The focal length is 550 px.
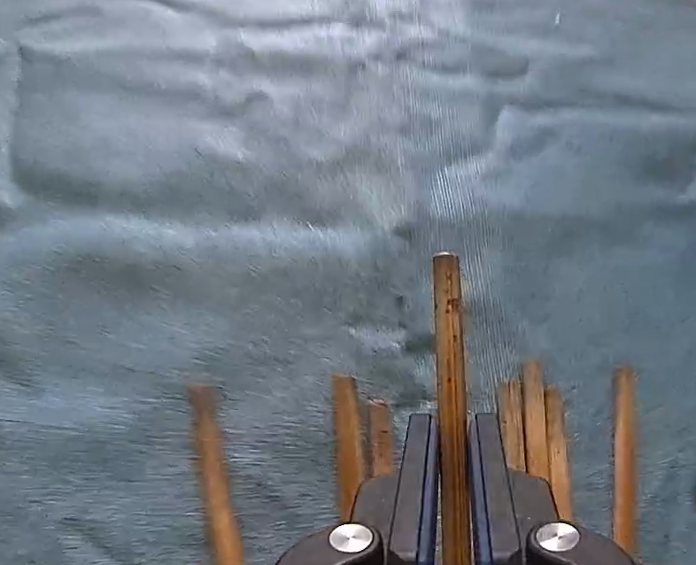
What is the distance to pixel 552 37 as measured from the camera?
11.62 inches

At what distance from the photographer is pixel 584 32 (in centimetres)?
30.7

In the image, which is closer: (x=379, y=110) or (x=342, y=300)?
(x=342, y=300)

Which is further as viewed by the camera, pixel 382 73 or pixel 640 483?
pixel 382 73

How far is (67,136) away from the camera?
0.205 metres

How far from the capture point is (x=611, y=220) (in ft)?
0.752

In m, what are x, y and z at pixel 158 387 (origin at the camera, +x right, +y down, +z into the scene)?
(-0.062, 0.033, 0.165)

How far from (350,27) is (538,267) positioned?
159 mm

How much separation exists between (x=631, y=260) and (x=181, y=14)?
0.255 meters

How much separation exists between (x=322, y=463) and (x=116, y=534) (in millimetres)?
70

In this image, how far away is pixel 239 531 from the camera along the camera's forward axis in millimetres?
149

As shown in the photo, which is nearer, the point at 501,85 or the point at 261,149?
the point at 261,149

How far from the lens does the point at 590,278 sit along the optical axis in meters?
0.212

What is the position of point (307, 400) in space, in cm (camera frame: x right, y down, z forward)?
(-1.4, 3.7, 17.2)

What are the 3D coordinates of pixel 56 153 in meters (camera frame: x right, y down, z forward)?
(-0.124, -0.052, 0.200)

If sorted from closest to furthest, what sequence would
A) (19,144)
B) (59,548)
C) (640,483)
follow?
(59,548)
(640,483)
(19,144)

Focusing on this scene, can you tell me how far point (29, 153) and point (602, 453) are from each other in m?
0.257

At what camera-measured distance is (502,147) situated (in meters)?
0.239

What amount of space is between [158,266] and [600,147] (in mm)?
217

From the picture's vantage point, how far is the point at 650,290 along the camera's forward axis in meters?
0.215

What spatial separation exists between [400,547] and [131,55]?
242 mm

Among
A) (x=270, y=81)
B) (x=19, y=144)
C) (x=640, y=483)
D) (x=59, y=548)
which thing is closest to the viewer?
(x=59, y=548)

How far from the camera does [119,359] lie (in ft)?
0.548
